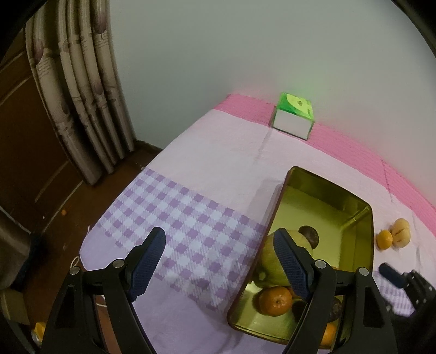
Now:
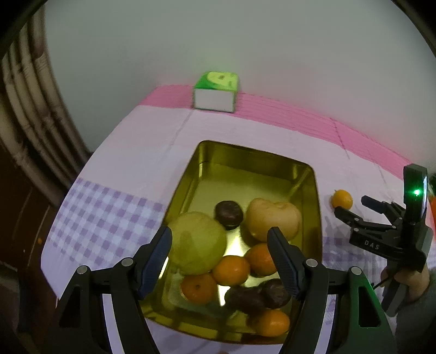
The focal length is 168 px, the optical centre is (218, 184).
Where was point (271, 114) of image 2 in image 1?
[337, 148]
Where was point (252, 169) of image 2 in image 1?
[325, 200]
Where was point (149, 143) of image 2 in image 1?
[232, 153]
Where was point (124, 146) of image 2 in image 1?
[204, 148]
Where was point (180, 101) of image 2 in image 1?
[257, 116]
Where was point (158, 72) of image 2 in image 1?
[234, 80]
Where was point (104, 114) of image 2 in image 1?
[164, 107]
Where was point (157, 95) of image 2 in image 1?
[232, 103]
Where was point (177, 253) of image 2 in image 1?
[280, 268]
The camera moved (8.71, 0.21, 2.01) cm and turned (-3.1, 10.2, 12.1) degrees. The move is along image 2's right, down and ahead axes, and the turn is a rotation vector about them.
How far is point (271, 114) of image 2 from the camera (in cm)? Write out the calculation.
Same point in image 1: (337, 148)
Lens distortion: too large to triangulate
Estimated depth ~ 38.2 cm
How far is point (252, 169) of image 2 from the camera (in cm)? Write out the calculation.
Same point in image 1: (325, 200)
Lens distortion: too large to triangulate
Estimated depth ~ 26.3 cm
